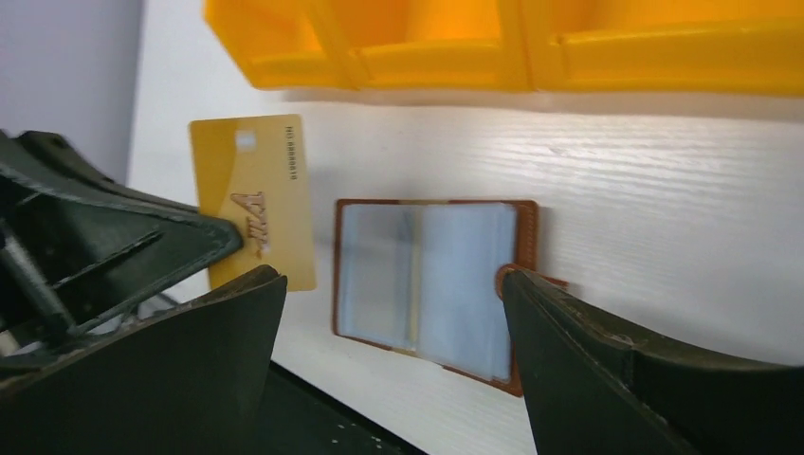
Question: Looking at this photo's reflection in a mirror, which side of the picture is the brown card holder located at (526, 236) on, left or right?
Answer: Left

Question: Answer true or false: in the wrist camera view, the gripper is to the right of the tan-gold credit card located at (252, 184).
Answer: True

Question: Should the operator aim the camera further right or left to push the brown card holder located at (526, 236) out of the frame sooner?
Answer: Left

